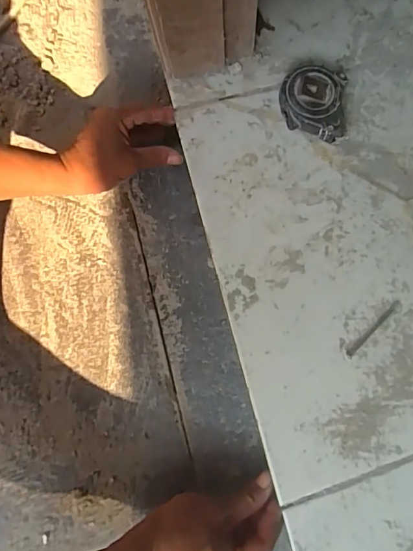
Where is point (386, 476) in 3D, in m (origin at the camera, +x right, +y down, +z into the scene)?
(0.170, 0.183, 0.407)

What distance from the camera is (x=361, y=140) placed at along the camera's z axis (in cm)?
42.2

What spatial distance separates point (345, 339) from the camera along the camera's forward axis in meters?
0.413

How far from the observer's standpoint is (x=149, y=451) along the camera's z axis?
0.469 metres

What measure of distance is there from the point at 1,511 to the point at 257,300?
1.028 feet

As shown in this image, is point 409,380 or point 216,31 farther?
point 409,380

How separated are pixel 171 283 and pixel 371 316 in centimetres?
21.5

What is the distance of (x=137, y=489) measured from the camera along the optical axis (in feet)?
1.540

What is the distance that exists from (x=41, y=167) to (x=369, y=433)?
395 millimetres

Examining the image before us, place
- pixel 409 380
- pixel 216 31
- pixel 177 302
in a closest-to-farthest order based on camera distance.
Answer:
pixel 216 31
pixel 409 380
pixel 177 302

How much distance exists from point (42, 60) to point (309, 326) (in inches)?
17.44

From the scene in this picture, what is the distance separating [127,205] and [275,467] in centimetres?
30.6

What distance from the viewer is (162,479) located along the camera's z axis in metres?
0.467

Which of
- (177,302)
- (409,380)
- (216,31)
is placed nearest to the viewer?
(216,31)

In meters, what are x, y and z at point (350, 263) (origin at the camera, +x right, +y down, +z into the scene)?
(0.150, -0.013, 0.417)

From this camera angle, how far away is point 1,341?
493 millimetres

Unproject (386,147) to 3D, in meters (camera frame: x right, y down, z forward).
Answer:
(0.200, -0.141, 0.422)

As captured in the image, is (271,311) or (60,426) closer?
(271,311)

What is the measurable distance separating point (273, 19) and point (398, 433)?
0.462 metres

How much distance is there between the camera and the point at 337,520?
1.337 ft

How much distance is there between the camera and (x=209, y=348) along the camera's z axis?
47.0 cm

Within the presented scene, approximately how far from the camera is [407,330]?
16.18 inches

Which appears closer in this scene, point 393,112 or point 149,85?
point 393,112
